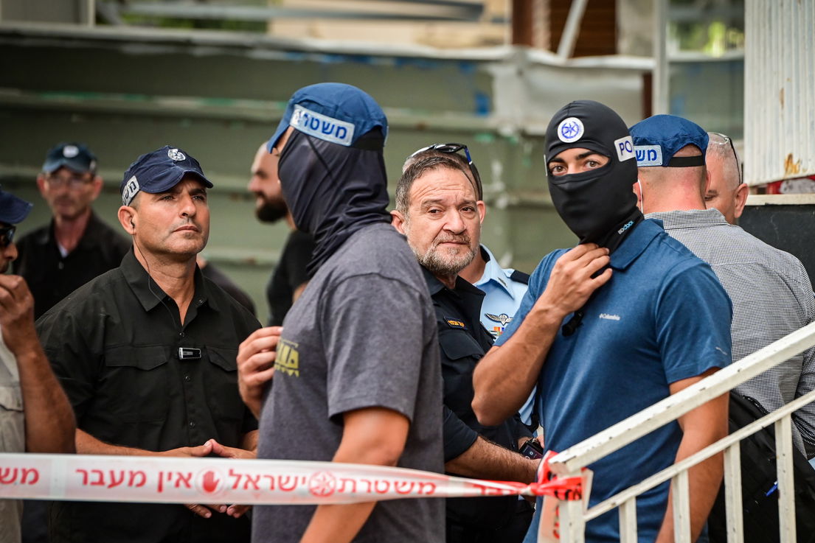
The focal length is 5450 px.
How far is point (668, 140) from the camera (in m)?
10.54
